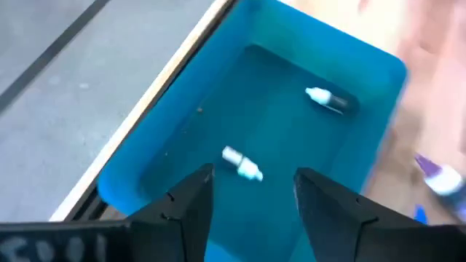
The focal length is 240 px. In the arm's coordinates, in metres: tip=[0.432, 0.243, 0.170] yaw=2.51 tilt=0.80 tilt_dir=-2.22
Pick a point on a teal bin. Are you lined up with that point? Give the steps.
Teal bin: at (272, 53)
Going straight down, the gripper lands at: (243, 214)
Error right in the picture ≈ 0.042 m
Error up in the picture ≈ 0.202 m
Picture right, in the arm's axes = (cos(yaw), sin(yaw)) = (cos(2.51), sin(2.51)) = (-0.807, 0.590)
Picture up, in the arm's axes = (-sin(yaw), cos(yaw)) = (-0.590, -0.807)
Move = error right × picture right + error up × picture up = 0.042 × (-0.807, 0.590) + 0.202 × (-0.590, -0.807) = (-0.153, -0.138) m
New position = tip + move = (0.432, 0.243) + (-0.153, -0.138) = (0.279, 0.105) m
Length of the move = √((-0.153)² + (-0.138)²) = 0.206 m
Lined up (within 0.02 m)? 0.206 ≥ 0.02, so no
